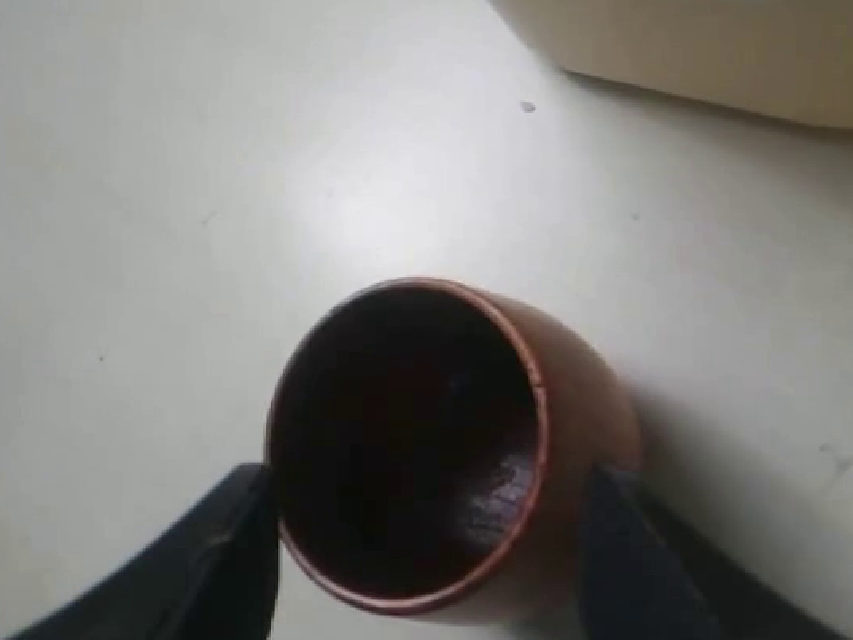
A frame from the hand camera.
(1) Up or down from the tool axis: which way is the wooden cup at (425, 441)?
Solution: down
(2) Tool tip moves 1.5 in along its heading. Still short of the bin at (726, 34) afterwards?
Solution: Yep.
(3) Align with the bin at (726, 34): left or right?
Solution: right
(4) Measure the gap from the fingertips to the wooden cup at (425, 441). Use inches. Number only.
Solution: 3.7
